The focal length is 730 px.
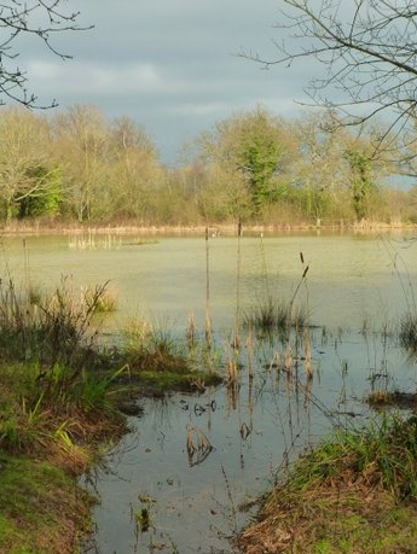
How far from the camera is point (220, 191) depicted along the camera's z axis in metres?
43.5

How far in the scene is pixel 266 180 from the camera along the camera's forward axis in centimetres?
4505

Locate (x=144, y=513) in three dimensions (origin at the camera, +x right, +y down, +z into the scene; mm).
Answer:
(-421, 1556, 4793)

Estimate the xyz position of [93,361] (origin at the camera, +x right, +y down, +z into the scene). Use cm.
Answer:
(-136, 100, 864)

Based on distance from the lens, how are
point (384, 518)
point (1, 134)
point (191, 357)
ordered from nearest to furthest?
1. point (384, 518)
2. point (191, 357)
3. point (1, 134)

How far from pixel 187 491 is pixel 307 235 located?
33.7 meters

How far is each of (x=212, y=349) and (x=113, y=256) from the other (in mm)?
16937

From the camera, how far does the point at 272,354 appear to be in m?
10.4

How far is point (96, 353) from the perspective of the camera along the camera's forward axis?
9220 mm

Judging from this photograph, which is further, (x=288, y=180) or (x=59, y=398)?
(x=288, y=180)

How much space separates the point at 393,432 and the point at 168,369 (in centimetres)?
470

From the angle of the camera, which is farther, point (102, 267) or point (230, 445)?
point (102, 267)

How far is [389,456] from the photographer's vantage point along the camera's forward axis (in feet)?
14.7

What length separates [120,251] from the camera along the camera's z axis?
2928 cm

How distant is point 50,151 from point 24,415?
130 ft

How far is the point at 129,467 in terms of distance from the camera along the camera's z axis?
583cm

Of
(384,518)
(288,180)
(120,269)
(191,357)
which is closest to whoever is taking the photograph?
(384,518)

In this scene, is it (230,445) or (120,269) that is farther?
(120,269)

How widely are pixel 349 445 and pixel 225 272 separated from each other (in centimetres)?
1669

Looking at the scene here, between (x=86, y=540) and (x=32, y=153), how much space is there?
3670 cm

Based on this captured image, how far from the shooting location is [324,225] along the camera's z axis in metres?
44.2

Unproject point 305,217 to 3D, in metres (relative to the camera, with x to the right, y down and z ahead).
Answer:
(5.94, -3.64, 44.78)

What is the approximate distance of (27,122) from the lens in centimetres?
3991
